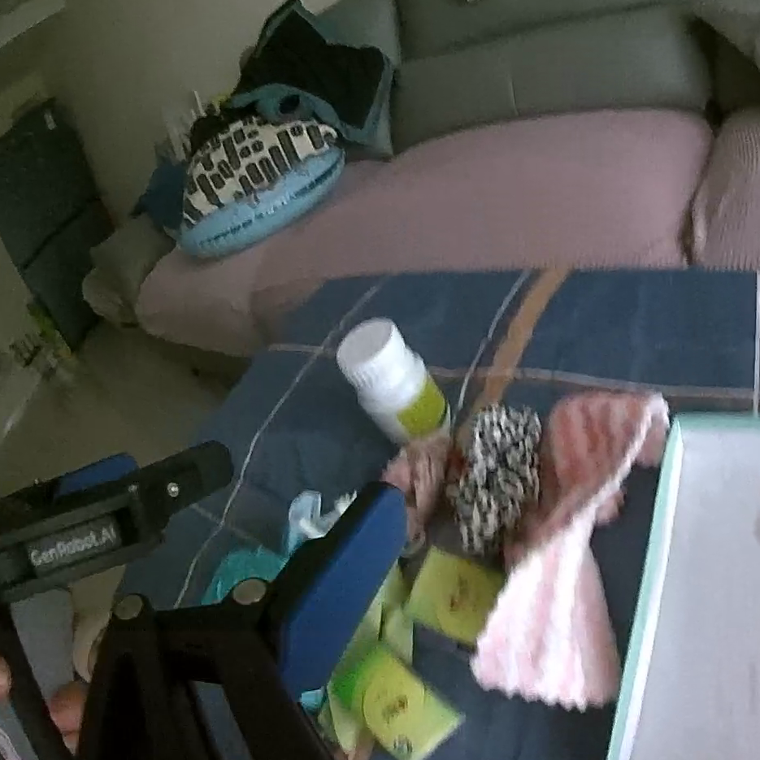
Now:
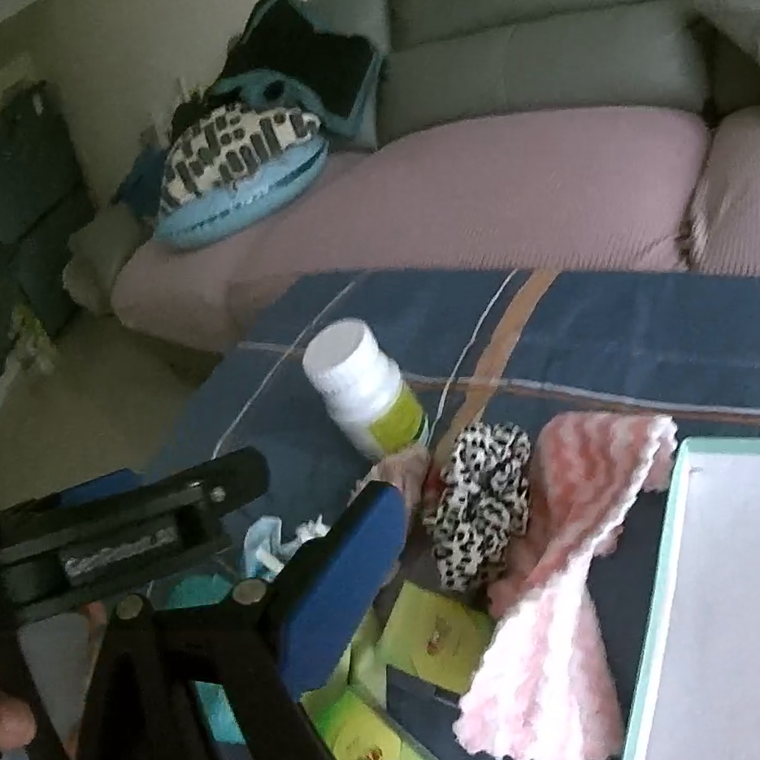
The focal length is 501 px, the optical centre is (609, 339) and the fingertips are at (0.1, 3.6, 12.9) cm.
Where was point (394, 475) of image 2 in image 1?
[421, 457]
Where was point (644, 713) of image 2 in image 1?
[639, 661]
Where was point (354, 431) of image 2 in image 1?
[384, 419]
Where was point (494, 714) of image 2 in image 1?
[506, 654]
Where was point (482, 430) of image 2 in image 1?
[498, 411]
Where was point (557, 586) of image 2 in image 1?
[561, 542]
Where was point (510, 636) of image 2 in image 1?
[520, 585]
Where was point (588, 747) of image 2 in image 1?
[589, 689]
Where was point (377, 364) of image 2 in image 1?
[404, 359]
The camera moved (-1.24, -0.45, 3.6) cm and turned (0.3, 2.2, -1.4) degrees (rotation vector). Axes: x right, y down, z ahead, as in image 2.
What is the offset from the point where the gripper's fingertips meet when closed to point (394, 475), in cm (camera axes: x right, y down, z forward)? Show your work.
Match in image 1: (421, 457)
Lens distortion: too large to triangulate
Depth by eye ≈ 26.7 cm
Right of the camera ≈ -12.6 cm
Down from the camera ≈ 8.0 cm
From the fingertips = (right, down, depth) − fingertips = (-12.6, 8.0, 26.7) − (0.1, 3.6, 12.9) = (-12.7, 4.4, 13.8) cm
Is that point where the fingertips would close? no
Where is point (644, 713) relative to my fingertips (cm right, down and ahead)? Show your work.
Match in image 1: (639, 661)
Lens distortion: too large to triangulate
Depth by eye ≈ 18.0 cm
Right of the camera ≈ 1.6 cm
Down from the camera ≈ 16.9 cm
From the fingertips = (right, down, depth) − fingertips = (1.6, 16.9, 18.0) − (0.1, 3.6, 12.9) = (1.5, 13.3, 5.1) cm
Is that point where the fingertips would close? no
